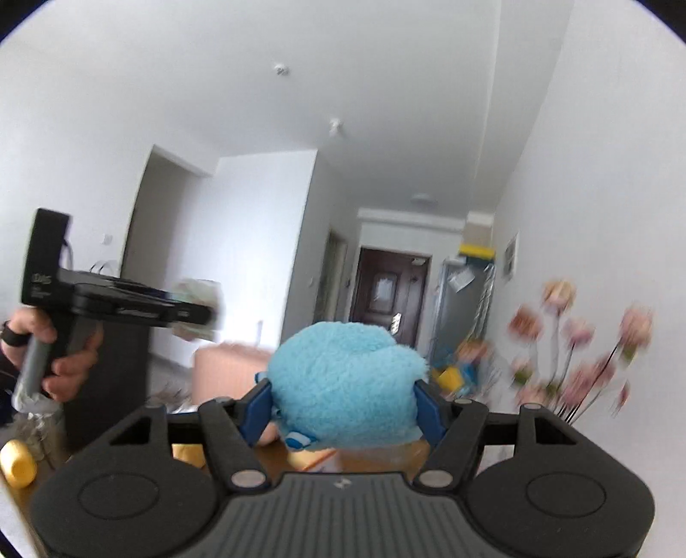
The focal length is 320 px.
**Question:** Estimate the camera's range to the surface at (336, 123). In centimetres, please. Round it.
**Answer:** Somewhere near 245 cm.

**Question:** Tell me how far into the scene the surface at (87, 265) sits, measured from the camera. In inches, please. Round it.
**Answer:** I'd say 83 in.

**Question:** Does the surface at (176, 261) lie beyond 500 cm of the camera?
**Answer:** nope

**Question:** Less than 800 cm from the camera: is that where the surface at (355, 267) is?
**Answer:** yep

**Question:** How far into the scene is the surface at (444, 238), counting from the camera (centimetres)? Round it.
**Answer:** Around 481 cm.

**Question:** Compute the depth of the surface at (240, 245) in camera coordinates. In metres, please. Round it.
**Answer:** 3.29 m from the camera.

